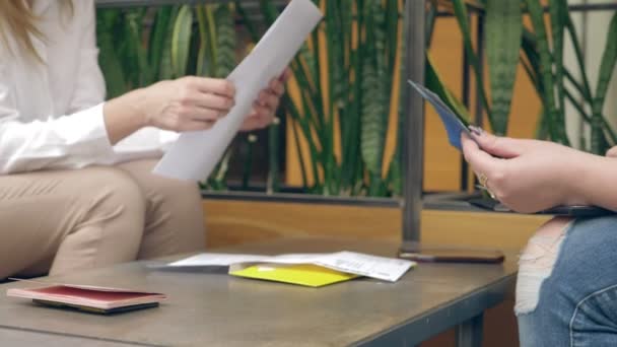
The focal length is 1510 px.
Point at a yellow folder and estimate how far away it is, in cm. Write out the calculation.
Pixel: (293, 274)
Endpoints: (229, 271), (357, 276)
Apparent size = √((357 - 229)² + (276 - 271)²) = 128 px
Real size ≈ 16.2 cm
Depth = focal length · real size / apparent size = 1510 · 16.2 / 128 = 191.1 cm
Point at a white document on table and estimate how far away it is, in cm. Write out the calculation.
Pixel: (316, 259)
Endpoints: (169, 263), (413, 265)
Apparent size = √((413 - 169)² + (265 - 263)²) = 244 px
Real size ≈ 31.8 cm
Depth = focal length · real size / apparent size = 1510 · 31.8 / 244 = 196.8 cm
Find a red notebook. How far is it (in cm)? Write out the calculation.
Pixel: (89, 298)
Endpoints: (6, 292), (164, 298)
Apparent size = √((164 - 6)² + (298 - 292)²) = 158 px
Real size ≈ 17.3 cm
Depth = focal length · real size / apparent size = 1510 · 17.3 / 158 = 165.3 cm
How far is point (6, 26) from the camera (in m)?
2.186
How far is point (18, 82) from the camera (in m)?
2.216
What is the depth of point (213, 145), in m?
2.170
